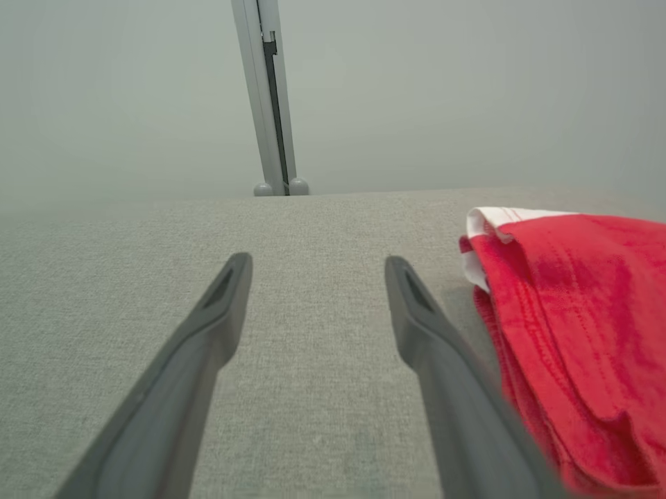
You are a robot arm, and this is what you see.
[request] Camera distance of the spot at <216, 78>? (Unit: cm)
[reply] Estimated at 56.4 centimeters.
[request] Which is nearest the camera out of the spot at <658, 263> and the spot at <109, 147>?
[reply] The spot at <658, 263> is closer.
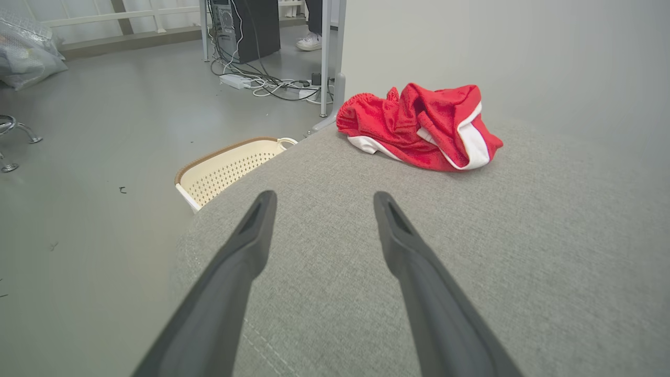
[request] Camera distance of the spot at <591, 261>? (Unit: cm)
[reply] Estimated at 19.3 centimeters.
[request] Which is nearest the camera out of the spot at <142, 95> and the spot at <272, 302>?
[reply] The spot at <272, 302> is closer.
